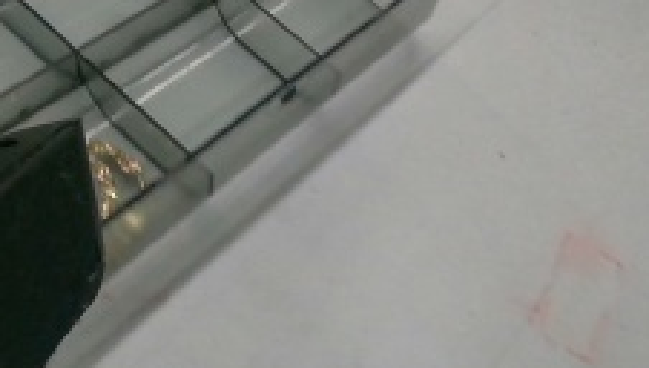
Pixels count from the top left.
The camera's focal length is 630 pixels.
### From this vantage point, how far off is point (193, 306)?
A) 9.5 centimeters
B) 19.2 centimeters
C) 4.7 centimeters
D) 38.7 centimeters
B)

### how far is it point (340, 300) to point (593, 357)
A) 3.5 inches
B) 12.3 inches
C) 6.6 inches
A)

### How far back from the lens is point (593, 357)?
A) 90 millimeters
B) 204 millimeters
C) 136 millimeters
B)

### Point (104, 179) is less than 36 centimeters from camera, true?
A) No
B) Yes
B)

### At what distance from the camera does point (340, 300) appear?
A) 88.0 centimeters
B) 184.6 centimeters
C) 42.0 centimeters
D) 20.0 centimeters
D)

